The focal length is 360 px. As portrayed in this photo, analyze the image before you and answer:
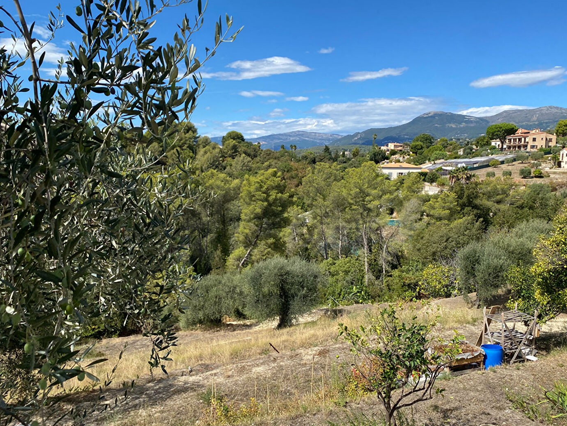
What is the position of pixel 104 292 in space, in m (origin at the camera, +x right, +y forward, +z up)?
(-1.15, 2.31, -0.51)

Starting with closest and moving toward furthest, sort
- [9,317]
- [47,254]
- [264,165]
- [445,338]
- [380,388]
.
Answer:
1. [9,317]
2. [47,254]
3. [380,388]
4. [445,338]
5. [264,165]

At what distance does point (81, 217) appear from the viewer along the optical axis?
1819 mm

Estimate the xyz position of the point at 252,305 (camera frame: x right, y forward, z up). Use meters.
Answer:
(-1.29, 14.87, -3.82)

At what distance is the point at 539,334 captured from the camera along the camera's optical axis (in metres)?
8.92

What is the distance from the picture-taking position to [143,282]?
227 cm

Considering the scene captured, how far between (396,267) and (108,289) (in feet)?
79.4

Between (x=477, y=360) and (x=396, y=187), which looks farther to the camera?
(x=396, y=187)

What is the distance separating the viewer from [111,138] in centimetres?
167

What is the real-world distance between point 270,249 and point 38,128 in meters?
21.8

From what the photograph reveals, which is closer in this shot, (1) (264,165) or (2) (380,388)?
(2) (380,388)

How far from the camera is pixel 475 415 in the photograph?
517cm

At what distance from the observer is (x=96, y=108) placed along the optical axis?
1.49m

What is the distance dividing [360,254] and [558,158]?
48.9 meters

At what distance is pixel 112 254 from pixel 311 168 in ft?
137

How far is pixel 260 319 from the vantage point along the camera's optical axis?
14874 millimetres

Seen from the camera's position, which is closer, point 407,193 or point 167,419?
point 167,419

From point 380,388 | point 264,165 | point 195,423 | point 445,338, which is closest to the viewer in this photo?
point 380,388

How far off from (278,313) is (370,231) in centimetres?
1292

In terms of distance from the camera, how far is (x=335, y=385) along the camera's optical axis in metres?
6.64

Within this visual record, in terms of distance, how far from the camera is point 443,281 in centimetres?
1671

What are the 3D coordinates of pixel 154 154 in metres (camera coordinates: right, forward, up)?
(-0.89, 2.48, 0.40)

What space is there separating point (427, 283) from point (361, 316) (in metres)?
6.67
